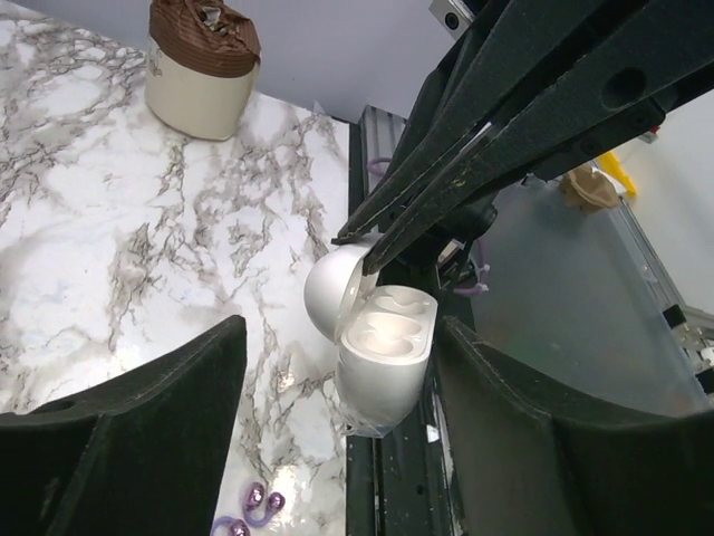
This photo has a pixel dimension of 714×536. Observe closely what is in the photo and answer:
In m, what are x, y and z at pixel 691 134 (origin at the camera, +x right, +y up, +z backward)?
(1.847, 0.773, -2.411)

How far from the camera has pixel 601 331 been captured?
1.973 ft

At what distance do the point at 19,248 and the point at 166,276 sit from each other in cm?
11.4

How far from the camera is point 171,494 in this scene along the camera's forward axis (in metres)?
0.075

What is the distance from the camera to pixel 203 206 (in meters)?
0.458

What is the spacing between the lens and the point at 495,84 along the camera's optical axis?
0.108m

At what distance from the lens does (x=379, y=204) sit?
0.124 meters

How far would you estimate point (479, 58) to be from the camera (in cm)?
10.7

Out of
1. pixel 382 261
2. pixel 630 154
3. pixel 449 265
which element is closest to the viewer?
pixel 382 261

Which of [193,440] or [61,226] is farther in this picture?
[61,226]

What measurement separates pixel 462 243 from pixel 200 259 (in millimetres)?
280

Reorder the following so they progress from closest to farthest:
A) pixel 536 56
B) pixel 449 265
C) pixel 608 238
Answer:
pixel 536 56 < pixel 449 265 < pixel 608 238

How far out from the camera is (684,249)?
2.289 m

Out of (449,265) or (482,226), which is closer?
(482,226)

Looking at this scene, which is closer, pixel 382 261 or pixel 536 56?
pixel 536 56

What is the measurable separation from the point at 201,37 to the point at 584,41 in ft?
1.392

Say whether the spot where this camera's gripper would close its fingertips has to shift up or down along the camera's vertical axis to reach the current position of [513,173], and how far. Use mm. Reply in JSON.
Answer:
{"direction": "up", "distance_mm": 53}

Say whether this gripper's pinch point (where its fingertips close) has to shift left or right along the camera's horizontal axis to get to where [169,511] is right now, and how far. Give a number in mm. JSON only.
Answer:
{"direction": "left", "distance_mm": 26}

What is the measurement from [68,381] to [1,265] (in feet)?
0.378

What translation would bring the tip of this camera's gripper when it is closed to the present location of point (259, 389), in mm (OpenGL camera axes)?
(-77, -77, -214)

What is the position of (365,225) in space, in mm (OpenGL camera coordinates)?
(2, 14, -127)

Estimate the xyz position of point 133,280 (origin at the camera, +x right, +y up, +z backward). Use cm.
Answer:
(-19.6, -0.7, -37.6)

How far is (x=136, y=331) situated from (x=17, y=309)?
0.084 meters

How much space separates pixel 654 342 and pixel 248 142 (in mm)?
639

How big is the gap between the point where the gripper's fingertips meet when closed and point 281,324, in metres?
0.270

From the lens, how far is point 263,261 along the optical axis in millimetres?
445

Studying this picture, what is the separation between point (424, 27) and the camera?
2.022 feet
